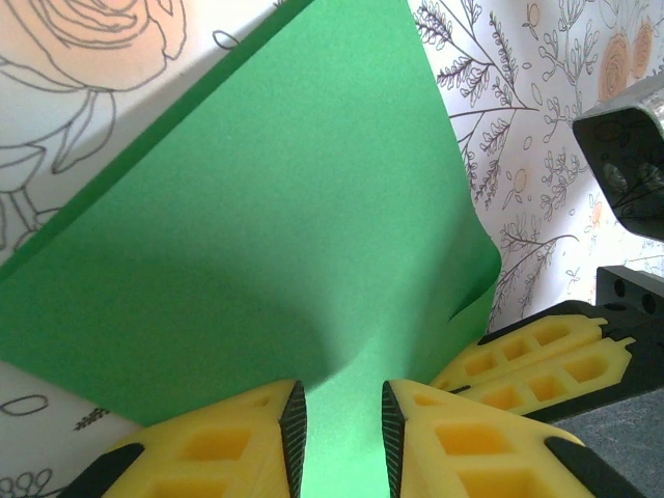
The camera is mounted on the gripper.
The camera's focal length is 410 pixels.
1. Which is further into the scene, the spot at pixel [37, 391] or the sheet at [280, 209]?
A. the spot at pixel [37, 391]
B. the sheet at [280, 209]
B
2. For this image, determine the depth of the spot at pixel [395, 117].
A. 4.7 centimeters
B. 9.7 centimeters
B
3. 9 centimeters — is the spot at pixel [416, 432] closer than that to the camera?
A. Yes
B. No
A
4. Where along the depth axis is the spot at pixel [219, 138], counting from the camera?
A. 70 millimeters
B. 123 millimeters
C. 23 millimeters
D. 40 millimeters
A
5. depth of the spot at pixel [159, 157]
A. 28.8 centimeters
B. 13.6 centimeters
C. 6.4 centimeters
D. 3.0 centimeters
C
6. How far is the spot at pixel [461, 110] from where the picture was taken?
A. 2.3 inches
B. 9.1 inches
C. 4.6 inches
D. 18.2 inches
C
